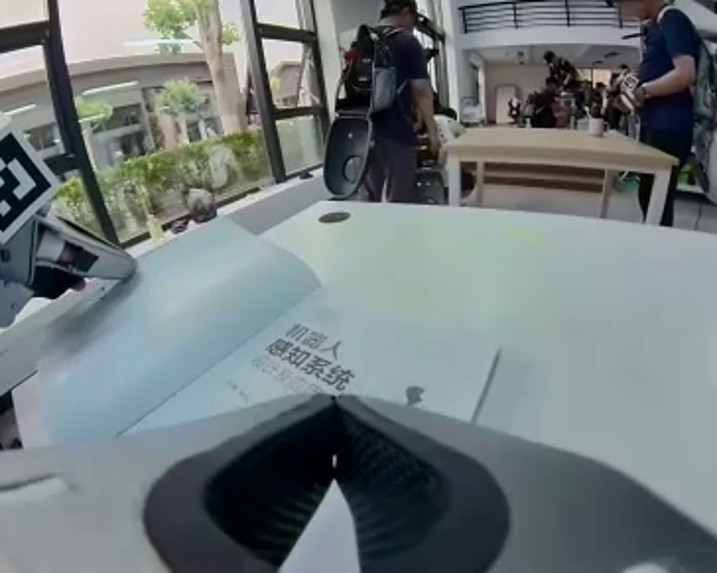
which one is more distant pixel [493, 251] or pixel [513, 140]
pixel [513, 140]

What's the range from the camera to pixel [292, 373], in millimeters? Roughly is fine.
~214 millimetres

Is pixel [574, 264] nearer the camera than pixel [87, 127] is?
yes

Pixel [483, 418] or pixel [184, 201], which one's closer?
pixel [483, 418]

